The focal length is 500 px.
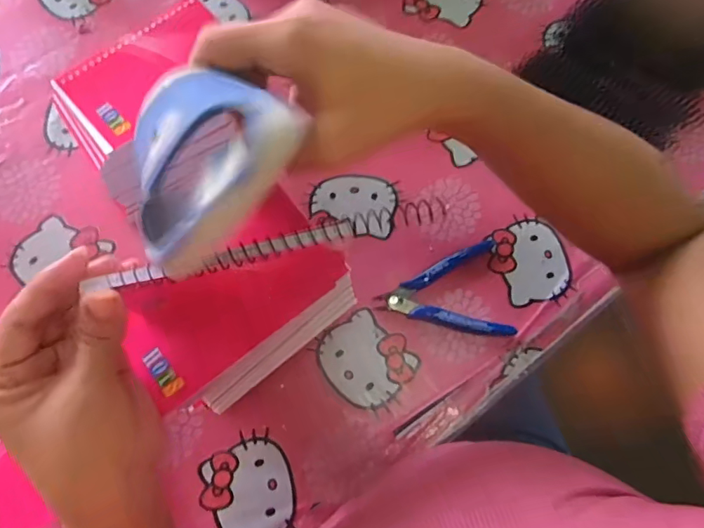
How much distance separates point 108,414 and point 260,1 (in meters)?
0.488

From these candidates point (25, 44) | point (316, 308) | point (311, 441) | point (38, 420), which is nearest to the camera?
point (38, 420)

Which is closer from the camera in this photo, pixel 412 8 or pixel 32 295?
pixel 32 295

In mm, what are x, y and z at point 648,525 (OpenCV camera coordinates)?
(120, 106, 200)

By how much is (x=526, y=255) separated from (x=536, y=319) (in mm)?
61

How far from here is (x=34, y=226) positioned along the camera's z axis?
0.467 meters

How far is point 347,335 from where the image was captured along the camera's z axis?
1.449ft

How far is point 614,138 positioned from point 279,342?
247mm

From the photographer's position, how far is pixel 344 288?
14.69 inches

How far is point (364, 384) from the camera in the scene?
0.427 meters

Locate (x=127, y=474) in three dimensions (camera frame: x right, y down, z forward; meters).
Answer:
(-0.112, 0.106, 0.248)

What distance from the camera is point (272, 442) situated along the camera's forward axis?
41.1cm

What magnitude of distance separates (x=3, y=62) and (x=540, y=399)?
26.91 inches

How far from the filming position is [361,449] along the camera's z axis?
40.8 centimetres

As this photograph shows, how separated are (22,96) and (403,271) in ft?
1.396

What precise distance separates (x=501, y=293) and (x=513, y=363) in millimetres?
64

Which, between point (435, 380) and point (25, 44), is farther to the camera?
point (25, 44)

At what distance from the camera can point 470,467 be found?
0.298m

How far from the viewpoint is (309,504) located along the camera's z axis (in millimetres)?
395

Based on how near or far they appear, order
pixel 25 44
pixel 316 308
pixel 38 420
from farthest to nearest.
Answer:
pixel 25 44 > pixel 316 308 > pixel 38 420

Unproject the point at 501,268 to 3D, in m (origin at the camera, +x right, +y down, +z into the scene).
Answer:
(0.140, 0.004, 0.463)

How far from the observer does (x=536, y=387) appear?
56.5 centimetres
